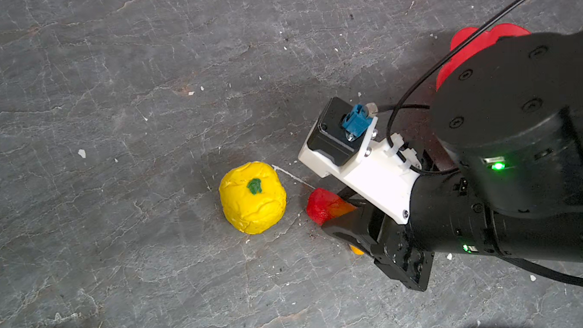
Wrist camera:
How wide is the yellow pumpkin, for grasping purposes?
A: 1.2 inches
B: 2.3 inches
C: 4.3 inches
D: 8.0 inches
B
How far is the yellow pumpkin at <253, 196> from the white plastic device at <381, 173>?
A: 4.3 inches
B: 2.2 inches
A
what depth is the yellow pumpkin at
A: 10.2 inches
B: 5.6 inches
A
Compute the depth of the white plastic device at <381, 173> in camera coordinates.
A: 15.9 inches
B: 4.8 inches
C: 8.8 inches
C
